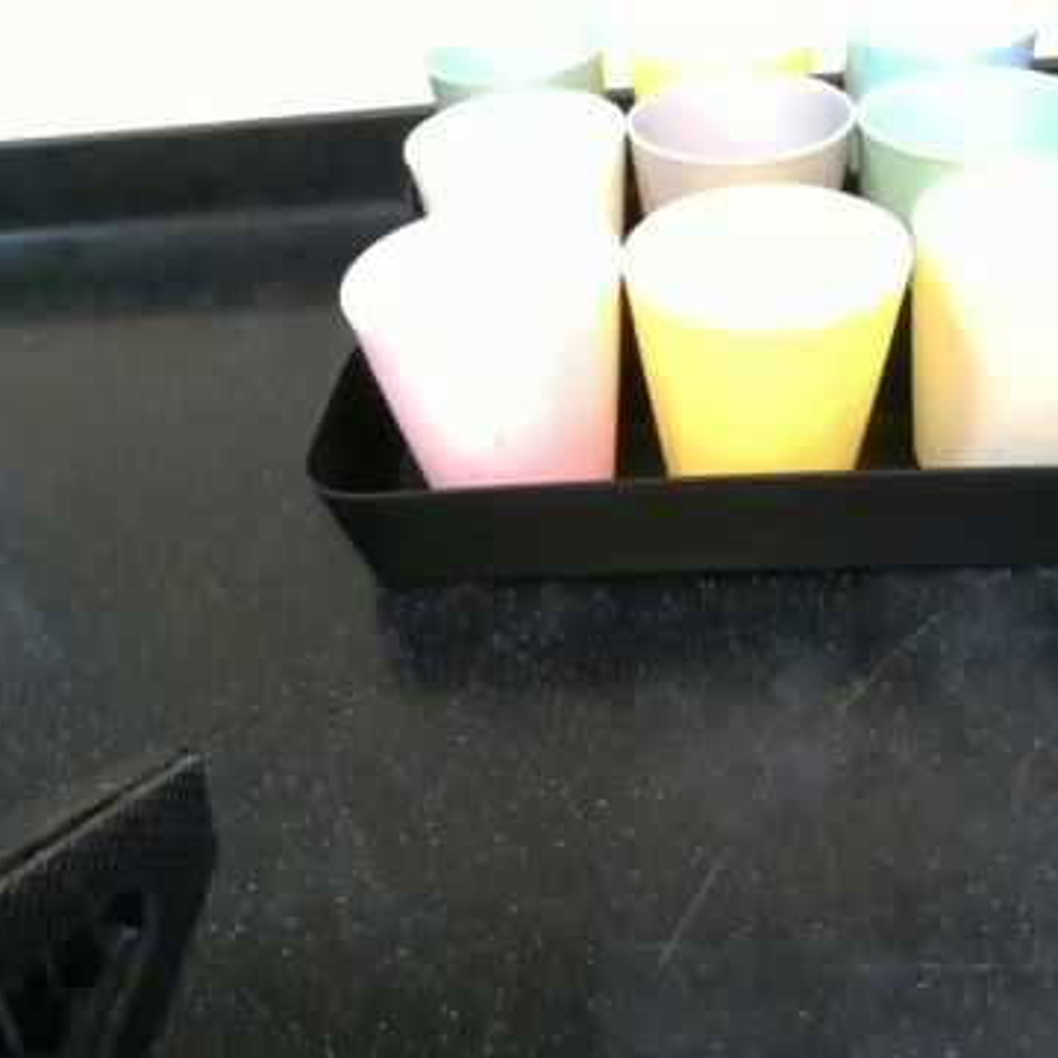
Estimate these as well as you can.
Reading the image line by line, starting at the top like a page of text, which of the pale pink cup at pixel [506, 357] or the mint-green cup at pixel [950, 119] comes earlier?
the mint-green cup
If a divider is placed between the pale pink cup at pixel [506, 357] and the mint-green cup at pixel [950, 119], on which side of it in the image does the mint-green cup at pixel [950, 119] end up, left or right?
right
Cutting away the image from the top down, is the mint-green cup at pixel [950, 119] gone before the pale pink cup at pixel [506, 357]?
yes
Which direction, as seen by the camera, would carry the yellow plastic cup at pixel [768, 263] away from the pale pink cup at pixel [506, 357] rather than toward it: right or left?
right
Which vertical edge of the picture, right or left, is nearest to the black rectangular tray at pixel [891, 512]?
right
